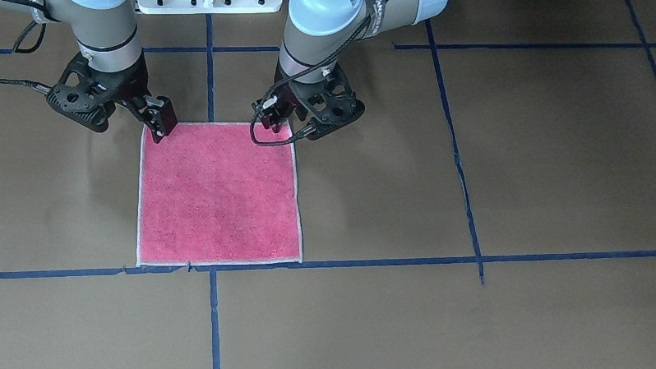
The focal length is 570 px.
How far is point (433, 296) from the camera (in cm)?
82.5
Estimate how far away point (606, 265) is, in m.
0.860
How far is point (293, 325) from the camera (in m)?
0.804
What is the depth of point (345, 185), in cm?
89.6
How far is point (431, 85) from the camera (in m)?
0.983
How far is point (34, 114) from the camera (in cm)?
92.5
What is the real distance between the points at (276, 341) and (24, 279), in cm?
37.0
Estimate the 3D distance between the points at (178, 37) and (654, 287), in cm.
85.5
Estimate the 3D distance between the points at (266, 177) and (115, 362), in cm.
35.2
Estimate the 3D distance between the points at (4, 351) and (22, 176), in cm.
26.5
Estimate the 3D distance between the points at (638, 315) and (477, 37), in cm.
52.9
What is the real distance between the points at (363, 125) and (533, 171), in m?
0.283
